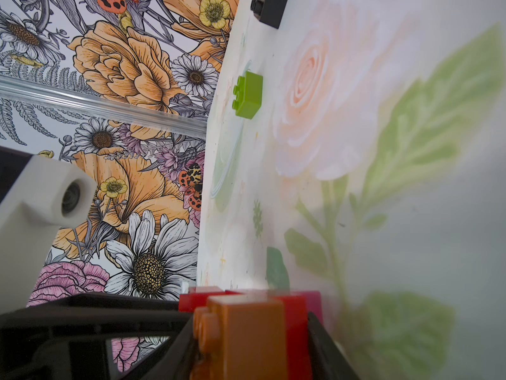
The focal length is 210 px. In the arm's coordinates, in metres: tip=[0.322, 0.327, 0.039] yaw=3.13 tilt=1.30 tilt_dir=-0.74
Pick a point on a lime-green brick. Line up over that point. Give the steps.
Lime-green brick: pixel (248, 95)
Spot straight below the gripper: (321, 312)
Gap right in the image ≈ -0.084 m
Gap up in the image ≈ 0.175 m
Image right, in the arm's axes = (cos(yaw), sin(yaw)) = (cos(3.13), sin(3.13)) = (-1.000, 0.012)
Image up, in the arm's axes = (-sin(yaw), cos(yaw)) = (-0.012, -1.000)
Move = gap right · image right + gap up · image up = -0.084 · (-1.000, 0.012) + 0.175 · (-0.012, -1.000) = (0.082, -0.176) m
Goal = tip + move = (0.322, 0.327) + (0.082, -0.176) = (0.404, 0.151) m
Length of the move = √(0.082² + (-0.176)²) = 0.194 m
Lined up before the move (within 0.02 m)? 0.194 ≥ 0.02, so no
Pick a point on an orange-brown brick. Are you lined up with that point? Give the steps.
Orange-brown brick: pixel (247, 332)
Spot straight below the gripper: (321, 312)
Gap right in the image ≈ 0.026 m (measured in the arm's xy plane; from this camera angle, the point appears left of the landing spot)
Gap up in the image ≈ 0.004 m
Image right, in the arm's axes = (cos(yaw), sin(yaw)) = (cos(3.13), sin(3.13)) = (-1.000, 0.012)
Image up, in the arm's axes = (-sin(yaw), cos(yaw)) = (-0.012, -1.000)
Move = gap right · image right + gap up · image up = 0.026 · (-1.000, 0.012) + 0.004 · (-0.012, -1.000) = (-0.026, -0.004) m
Goal = tip + move = (0.322, 0.327) + (-0.026, -0.004) = (0.296, 0.323) m
Length of the move = √((-0.026)² + (-0.004)²) = 0.026 m
Lined up (within 0.02 m)? 0.026 ≥ 0.02, so no
